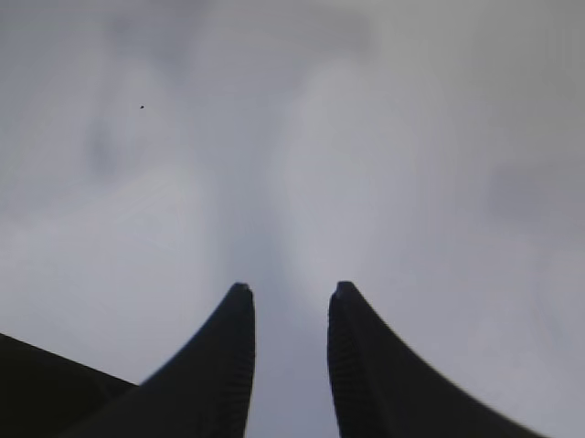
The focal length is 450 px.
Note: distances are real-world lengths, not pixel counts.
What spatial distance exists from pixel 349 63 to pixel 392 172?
0.08 m

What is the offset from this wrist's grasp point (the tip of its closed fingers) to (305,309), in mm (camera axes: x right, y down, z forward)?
(9, 53, 204)

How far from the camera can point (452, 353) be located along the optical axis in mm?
333

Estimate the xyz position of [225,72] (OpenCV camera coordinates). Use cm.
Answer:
(-4.7, -8.8, 30.4)

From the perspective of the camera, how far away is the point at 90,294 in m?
0.32

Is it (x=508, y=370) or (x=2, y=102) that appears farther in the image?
(x=508, y=370)

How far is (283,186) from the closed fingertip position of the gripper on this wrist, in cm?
19.7

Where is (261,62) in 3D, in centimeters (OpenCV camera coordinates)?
(-2.2, -9.5, 30.4)

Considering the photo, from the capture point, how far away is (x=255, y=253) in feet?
1.05

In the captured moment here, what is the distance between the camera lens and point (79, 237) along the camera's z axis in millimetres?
313

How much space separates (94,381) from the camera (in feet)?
1.07

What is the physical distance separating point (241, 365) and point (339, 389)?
25 mm

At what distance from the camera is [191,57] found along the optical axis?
30.3 cm

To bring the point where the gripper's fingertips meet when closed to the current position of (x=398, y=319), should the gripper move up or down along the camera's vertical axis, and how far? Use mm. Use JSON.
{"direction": "down", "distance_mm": 61}

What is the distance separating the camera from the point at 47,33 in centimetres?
29.8

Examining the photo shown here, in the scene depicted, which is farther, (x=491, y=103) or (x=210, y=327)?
(x=491, y=103)

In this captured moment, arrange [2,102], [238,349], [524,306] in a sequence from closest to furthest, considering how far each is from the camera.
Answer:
[238,349], [2,102], [524,306]

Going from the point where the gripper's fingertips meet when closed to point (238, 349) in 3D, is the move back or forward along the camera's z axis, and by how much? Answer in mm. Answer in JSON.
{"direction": "back", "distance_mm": 31}

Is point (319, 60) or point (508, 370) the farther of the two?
point (508, 370)

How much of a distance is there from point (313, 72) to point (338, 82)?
1.9cm

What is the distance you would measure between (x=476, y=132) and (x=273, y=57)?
0.15 meters

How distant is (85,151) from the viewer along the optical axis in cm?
30.7

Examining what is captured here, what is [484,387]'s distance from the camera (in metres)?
0.34

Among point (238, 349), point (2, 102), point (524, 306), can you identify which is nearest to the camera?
point (238, 349)

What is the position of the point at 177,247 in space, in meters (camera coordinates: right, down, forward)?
(-0.082, 0.032, 0.317)

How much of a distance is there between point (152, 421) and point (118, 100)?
0.913ft

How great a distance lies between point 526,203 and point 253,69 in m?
0.21
